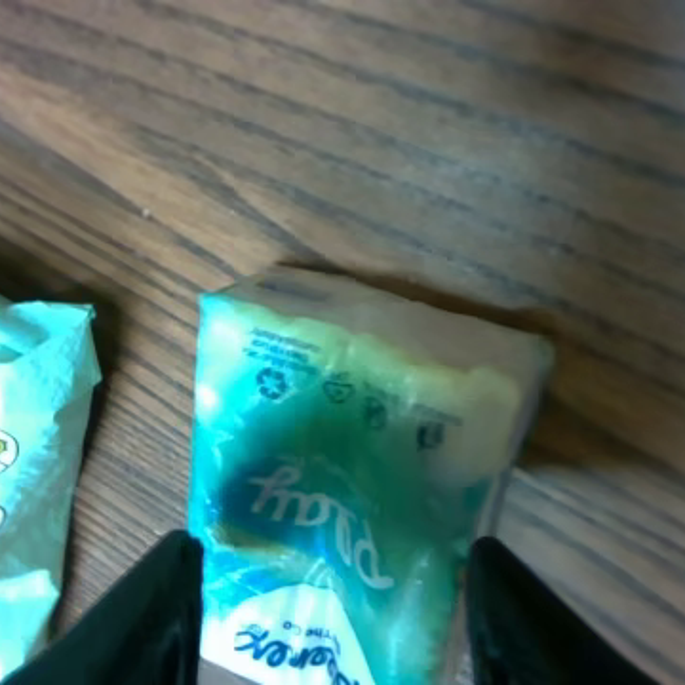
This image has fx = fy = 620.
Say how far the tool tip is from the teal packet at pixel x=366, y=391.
0.029 m
